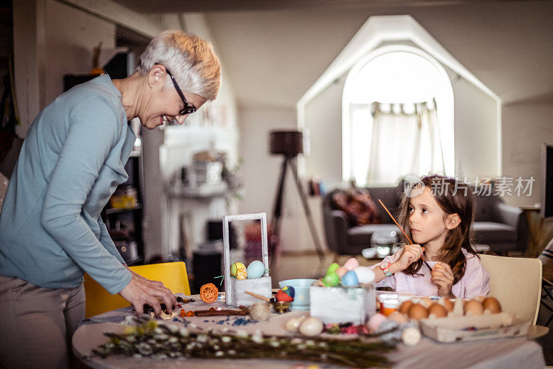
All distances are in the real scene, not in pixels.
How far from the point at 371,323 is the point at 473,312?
0.79ft

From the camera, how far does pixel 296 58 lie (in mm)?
6716

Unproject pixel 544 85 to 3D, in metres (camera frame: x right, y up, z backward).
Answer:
(2.53, 0.93, -5.02)

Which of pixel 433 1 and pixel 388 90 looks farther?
pixel 388 90

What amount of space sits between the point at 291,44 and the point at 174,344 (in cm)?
577

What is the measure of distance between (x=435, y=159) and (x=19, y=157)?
6290 mm

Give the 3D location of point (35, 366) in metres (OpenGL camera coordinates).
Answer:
(-0.61, -0.46, -1.35)

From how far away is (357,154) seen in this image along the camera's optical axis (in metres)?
7.66

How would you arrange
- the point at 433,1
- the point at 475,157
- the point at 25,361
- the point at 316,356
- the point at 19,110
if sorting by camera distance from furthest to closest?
the point at 475,157 → the point at 433,1 → the point at 19,110 → the point at 25,361 → the point at 316,356

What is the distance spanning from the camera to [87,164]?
48.5 inches

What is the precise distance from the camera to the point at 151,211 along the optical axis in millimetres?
5376

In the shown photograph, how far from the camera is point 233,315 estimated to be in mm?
1437

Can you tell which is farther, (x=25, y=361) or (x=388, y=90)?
(x=388, y=90)

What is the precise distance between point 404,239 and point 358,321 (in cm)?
97

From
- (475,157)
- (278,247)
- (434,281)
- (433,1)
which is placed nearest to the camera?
(434,281)

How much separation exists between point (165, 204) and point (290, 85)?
259 centimetres

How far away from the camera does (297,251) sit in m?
7.47

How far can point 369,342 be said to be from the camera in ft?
3.67

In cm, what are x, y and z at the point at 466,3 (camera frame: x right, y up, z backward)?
(188, 178, -525)

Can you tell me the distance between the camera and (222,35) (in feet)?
21.5

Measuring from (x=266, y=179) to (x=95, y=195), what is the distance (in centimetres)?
627

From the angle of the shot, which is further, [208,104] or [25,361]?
[208,104]

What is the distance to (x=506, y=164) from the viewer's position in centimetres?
527
